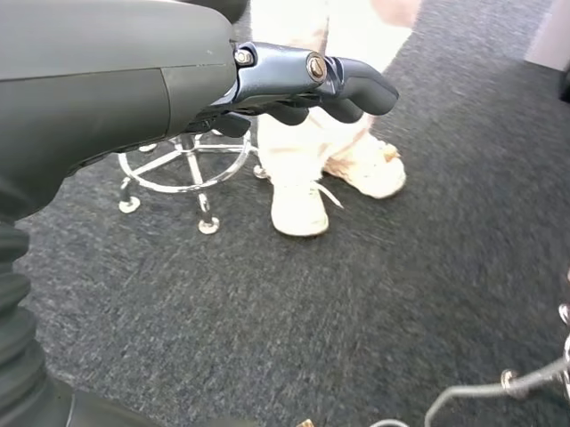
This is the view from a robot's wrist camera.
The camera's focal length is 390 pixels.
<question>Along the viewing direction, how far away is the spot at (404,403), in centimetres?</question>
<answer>Roughly 71.3 cm from the viewpoint.</answer>
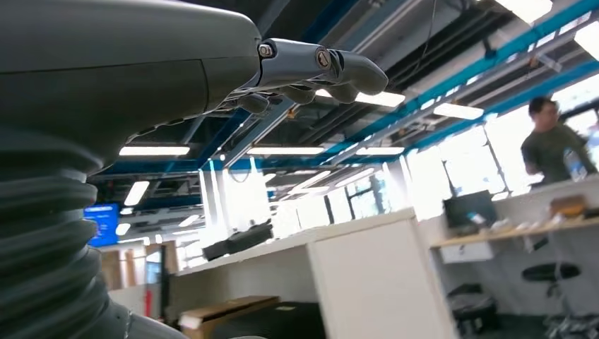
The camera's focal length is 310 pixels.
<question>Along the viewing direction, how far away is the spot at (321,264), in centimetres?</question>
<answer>Roughly 36.1 cm from the viewpoint.</answer>
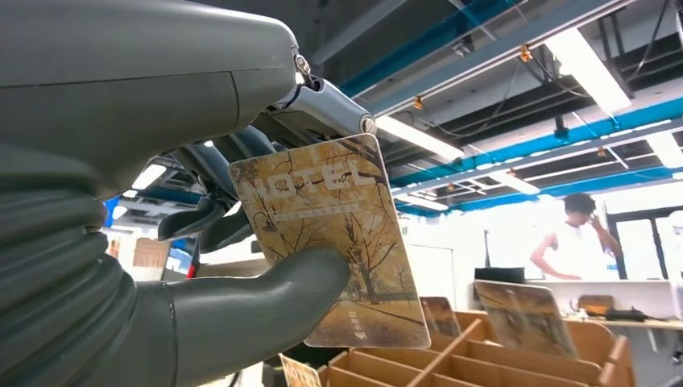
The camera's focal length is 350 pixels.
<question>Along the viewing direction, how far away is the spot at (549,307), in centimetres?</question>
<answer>Roughly 21.8 cm from the viewpoint.</answer>
